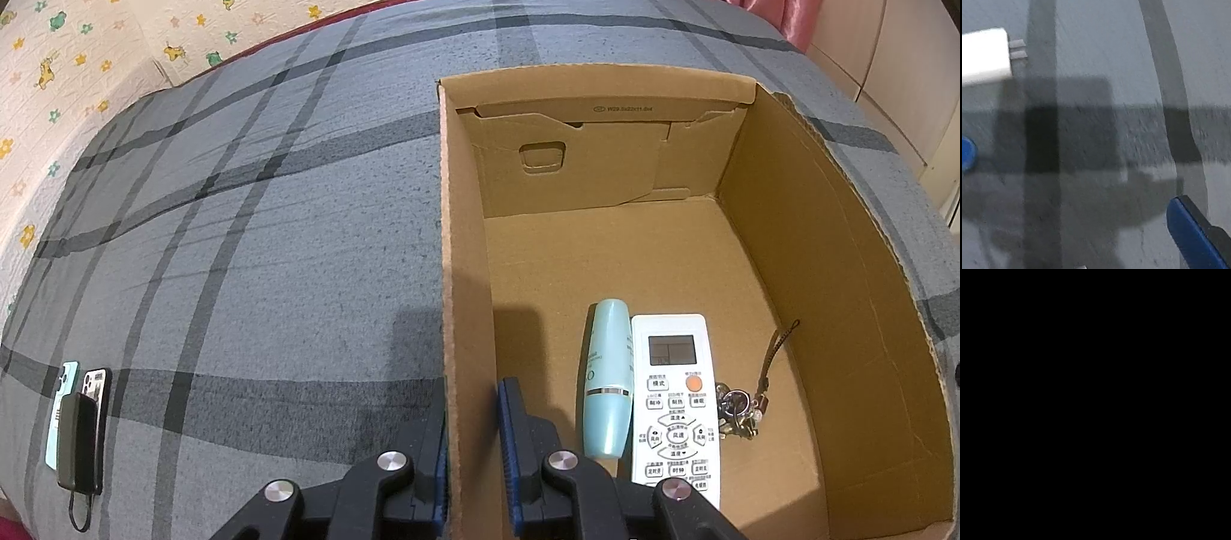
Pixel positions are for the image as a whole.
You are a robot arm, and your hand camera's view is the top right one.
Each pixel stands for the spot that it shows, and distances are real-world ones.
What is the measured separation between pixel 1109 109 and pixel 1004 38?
0.358ft

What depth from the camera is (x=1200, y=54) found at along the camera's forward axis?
0.830 ft

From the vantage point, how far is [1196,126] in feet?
0.75

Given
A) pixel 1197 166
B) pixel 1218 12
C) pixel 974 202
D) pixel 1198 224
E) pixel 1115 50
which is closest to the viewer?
pixel 1198 224

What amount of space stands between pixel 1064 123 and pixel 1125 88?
0.199ft

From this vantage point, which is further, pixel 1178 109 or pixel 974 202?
pixel 1178 109

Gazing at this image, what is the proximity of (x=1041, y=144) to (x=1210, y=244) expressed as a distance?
15.2 cm

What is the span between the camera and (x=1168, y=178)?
0.685 feet

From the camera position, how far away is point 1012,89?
21.8cm

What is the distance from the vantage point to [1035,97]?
0.716ft

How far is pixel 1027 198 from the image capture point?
19.2 centimetres

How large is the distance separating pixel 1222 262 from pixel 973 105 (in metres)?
0.21

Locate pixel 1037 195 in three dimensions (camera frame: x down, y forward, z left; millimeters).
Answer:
(46, 194, 43)

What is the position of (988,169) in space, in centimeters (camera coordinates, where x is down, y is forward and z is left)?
(2.7, 19.5, 8.2)

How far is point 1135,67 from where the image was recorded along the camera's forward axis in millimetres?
238

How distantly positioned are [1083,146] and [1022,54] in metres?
0.10

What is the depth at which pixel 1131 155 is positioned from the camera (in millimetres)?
211

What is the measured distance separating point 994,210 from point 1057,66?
131mm

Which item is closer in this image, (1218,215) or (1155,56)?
(1218,215)

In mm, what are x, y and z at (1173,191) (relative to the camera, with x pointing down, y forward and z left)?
(45, 206, -62)

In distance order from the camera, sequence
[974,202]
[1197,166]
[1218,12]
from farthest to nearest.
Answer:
[1218,12], [1197,166], [974,202]

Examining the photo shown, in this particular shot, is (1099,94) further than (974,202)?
Yes

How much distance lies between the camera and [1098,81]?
229 millimetres
